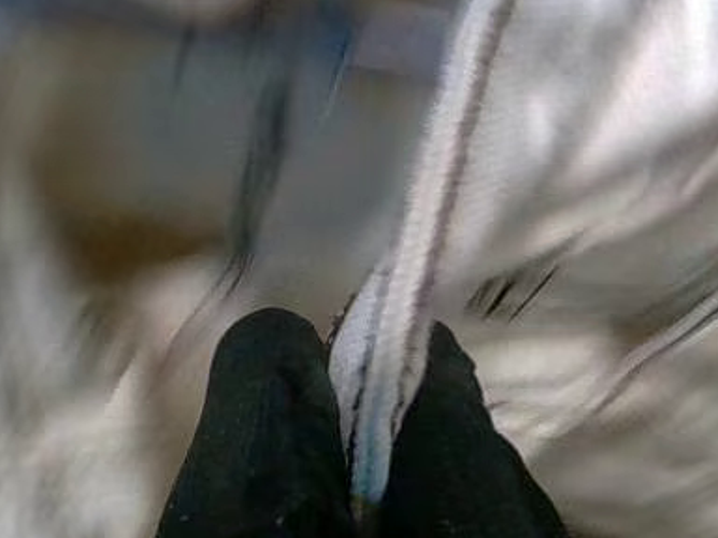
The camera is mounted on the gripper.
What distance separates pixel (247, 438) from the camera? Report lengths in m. 0.064m
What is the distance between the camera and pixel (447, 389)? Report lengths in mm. 71mm
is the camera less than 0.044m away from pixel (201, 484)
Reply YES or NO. NO
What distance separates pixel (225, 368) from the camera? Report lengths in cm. 6.9cm
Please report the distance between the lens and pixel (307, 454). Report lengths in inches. 2.6in
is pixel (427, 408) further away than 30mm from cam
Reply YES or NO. YES
